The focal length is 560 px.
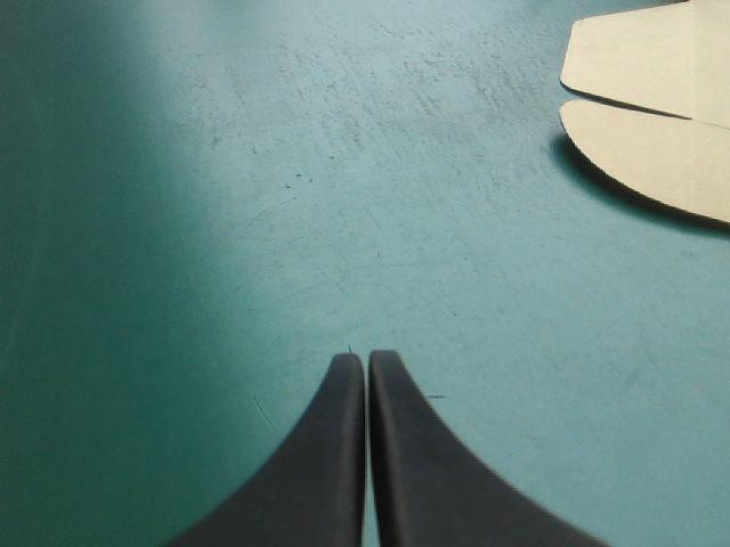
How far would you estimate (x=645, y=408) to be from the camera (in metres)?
0.280

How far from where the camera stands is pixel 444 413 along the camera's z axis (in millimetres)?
281

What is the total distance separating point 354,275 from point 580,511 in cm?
16.7

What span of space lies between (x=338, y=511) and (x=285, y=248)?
295mm

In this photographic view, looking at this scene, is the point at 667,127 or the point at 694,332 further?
the point at 667,127

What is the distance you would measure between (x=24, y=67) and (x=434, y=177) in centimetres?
37.6

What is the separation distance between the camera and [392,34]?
52.4cm

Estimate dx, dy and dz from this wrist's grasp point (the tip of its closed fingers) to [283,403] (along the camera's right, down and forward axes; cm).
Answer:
(-4.1, 4.9, 16.7)

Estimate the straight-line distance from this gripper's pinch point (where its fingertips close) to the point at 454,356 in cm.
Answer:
19.0

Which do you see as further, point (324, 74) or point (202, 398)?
point (324, 74)

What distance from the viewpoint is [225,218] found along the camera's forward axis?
1.225 feet

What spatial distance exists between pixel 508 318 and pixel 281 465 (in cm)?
25.7

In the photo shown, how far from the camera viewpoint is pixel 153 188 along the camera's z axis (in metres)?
0.394

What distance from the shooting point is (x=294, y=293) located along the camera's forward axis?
331 mm

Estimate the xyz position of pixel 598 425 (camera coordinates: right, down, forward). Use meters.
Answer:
(0.115, 0.087, 0.275)

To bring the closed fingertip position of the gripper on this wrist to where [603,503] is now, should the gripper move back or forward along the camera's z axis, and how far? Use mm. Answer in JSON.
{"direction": "forward", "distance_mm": 132}

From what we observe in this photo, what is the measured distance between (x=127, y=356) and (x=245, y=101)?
23.6 centimetres

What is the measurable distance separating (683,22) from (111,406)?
0.558 metres

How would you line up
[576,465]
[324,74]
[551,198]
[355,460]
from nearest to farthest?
1. [355,460]
2. [576,465]
3. [551,198]
4. [324,74]

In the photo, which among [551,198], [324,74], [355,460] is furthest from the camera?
[324,74]

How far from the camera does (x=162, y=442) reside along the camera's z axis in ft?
0.905

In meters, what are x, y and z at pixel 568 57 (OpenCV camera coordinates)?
(0.178, -0.161, 0.488)

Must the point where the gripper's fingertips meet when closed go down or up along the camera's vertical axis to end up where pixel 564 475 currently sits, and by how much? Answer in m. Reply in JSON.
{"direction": "down", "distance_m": 0.074}

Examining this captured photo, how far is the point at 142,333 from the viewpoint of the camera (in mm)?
317

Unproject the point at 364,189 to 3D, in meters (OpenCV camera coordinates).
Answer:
(0.003, -0.038, 0.388)

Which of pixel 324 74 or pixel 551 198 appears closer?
pixel 551 198

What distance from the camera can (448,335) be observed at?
31.0 cm
